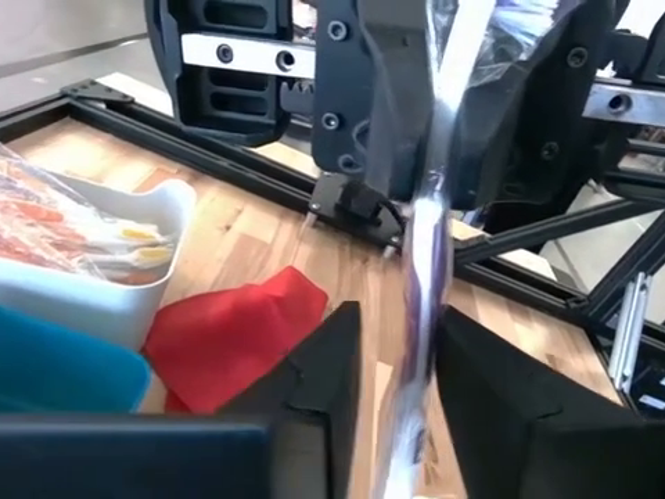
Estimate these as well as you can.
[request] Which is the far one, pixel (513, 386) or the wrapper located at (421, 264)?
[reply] That's the wrapper located at (421, 264).
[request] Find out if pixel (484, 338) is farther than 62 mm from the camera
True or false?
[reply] True.
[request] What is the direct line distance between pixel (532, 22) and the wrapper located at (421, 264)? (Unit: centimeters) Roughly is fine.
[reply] Roughly 7 cm in a straight line.
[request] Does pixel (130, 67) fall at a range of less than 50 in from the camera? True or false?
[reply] False.
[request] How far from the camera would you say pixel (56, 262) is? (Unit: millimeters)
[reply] I'd say 281 mm.
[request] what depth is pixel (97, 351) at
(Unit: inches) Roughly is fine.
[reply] 10 in, roughly.
